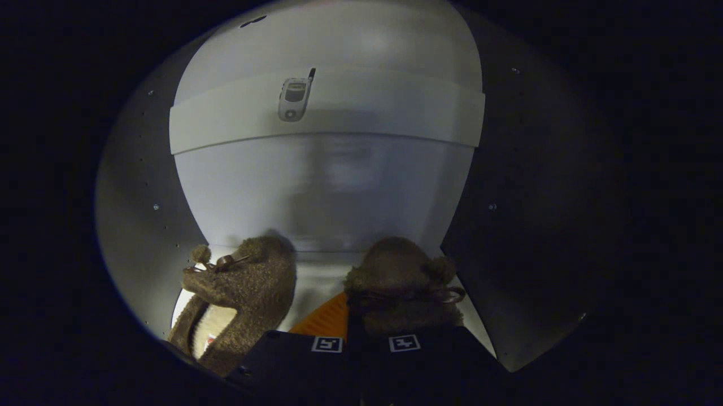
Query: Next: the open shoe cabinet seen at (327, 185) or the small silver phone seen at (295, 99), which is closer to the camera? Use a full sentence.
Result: Measured from the camera, the closer of the open shoe cabinet seen at (327, 185) and the small silver phone seen at (295, 99) is the small silver phone.
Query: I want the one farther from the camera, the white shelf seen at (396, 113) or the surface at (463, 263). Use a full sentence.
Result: Of the pair the white shelf seen at (396, 113) and the surface at (463, 263), the one farther out is the surface at (463, 263).
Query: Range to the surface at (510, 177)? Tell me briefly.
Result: The depth of the surface at (510, 177) is 4.5 inches.
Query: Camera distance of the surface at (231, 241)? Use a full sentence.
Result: The camera sees the surface at (231, 241) at a depth of 7.6 inches.
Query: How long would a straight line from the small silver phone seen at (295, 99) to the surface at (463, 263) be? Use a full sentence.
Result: The straight-line distance between the small silver phone seen at (295, 99) and the surface at (463, 263) is 9.6 inches.
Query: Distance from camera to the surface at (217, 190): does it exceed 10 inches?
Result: No
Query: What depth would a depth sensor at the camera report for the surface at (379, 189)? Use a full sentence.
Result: The surface at (379, 189) appears at a camera distance of 6.8 inches.
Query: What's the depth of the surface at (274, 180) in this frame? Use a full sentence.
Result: In this image, the depth of the surface at (274, 180) is roughly 6.1 inches.
